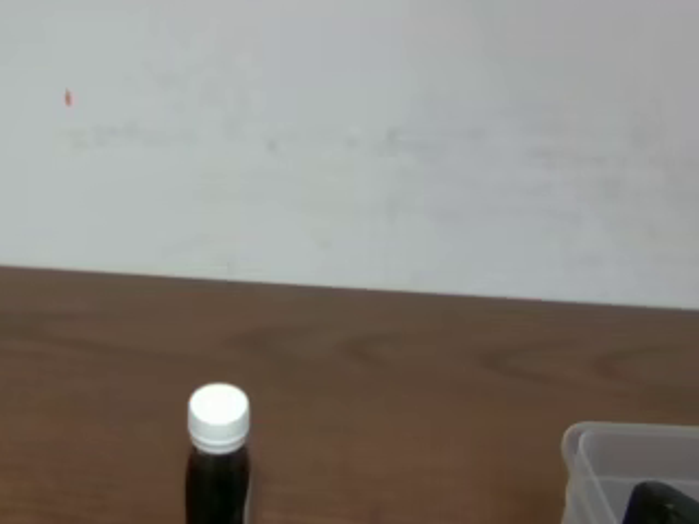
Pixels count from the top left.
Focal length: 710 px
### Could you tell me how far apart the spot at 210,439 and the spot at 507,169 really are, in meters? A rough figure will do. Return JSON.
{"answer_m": 0.39}

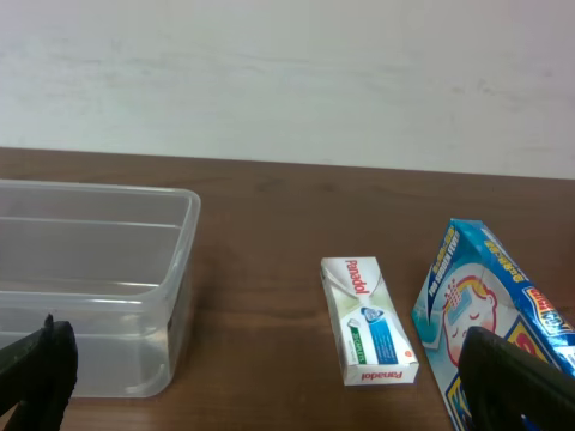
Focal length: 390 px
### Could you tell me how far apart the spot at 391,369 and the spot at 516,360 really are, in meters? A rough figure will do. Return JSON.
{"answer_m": 0.21}

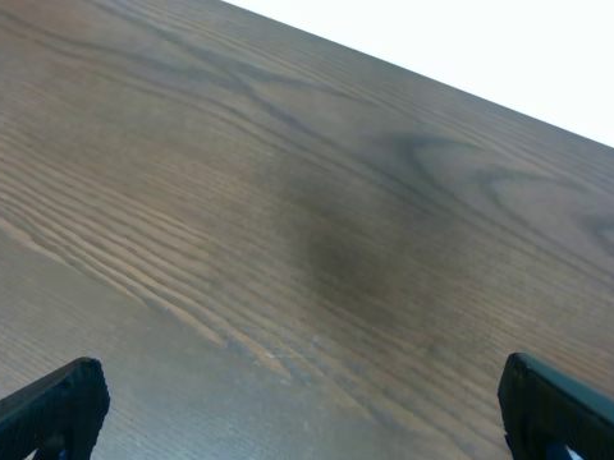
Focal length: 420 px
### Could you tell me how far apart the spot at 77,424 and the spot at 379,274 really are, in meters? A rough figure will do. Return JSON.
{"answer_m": 0.31}

